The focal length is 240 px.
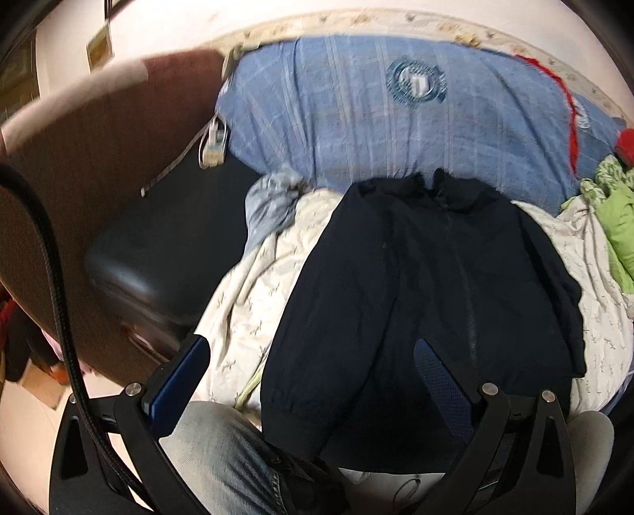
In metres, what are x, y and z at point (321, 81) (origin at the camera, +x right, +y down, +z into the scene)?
(0.020, -0.474, 0.504)

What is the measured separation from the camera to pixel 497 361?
0.243 m

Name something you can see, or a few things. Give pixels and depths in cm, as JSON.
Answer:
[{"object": "white patterned sheet", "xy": [253, 285], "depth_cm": 40.1}, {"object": "dark navy zip-up jacket", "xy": [419, 292], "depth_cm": 33.4}, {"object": "blue checked duvet", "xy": [356, 119], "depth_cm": 52.6}]

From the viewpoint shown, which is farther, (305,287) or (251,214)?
(251,214)

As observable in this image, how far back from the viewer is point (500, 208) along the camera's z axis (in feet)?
1.438

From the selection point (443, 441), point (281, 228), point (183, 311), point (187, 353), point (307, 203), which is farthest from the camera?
point (307, 203)

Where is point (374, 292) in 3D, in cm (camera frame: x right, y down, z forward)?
(8.4, 3.6, 33.3)

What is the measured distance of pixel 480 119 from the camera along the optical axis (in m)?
0.437

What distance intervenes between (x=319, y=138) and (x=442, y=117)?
0.322 metres

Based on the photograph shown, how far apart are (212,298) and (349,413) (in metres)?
0.264

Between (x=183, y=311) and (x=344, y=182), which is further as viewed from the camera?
(x=344, y=182)

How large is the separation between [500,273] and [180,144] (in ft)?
2.691

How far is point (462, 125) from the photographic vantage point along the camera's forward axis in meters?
0.460

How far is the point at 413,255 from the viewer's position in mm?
380

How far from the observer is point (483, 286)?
32.8 cm

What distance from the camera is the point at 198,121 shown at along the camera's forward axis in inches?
23.87

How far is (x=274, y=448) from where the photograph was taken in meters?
0.234

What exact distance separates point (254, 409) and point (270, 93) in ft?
2.328
